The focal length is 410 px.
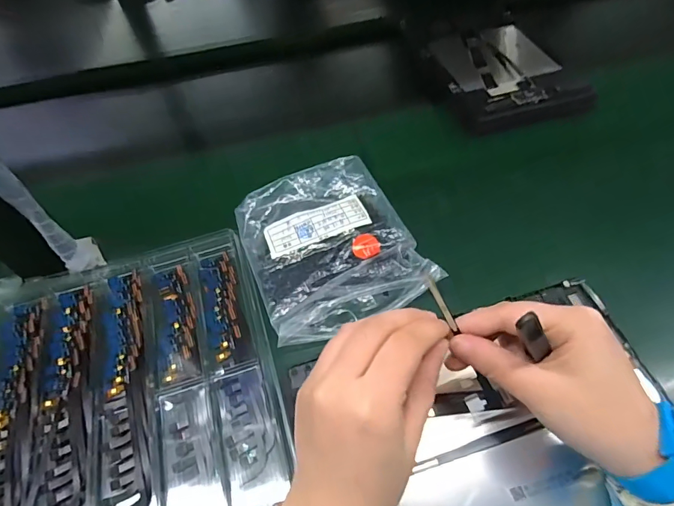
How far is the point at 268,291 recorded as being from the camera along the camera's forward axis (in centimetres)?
35.5

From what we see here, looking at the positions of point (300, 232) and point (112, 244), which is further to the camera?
point (112, 244)

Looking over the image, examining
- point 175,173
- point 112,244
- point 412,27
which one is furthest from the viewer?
point 412,27

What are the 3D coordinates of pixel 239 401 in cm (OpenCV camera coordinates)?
(-7.2, 11.1, 30.6)

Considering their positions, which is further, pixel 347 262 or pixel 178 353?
pixel 347 262

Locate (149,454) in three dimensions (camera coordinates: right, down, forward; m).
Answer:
(-0.130, 0.139, 0.283)

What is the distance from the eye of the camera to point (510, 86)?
479 mm

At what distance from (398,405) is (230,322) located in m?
0.199

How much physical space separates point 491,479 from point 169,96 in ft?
3.093

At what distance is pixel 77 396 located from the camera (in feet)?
1.014

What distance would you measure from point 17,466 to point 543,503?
0.345 metres

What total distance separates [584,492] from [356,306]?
193 mm

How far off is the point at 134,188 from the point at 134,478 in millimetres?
754

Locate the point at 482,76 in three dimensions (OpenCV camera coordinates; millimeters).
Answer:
(175, -214, 494)

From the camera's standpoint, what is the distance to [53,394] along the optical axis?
1.017 ft

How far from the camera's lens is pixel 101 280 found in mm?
367

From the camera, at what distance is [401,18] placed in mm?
1083

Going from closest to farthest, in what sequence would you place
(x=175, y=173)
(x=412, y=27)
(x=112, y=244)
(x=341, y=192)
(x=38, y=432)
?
1. (x=38, y=432)
2. (x=341, y=192)
3. (x=112, y=244)
4. (x=175, y=173)
5. (x=412, y=27)

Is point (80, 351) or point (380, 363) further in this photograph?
point (80, 351)

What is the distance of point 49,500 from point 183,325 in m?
0.141

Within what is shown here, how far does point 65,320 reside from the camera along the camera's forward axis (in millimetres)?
344

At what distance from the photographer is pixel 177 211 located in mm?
1002

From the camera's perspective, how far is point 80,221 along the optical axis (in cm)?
79.4
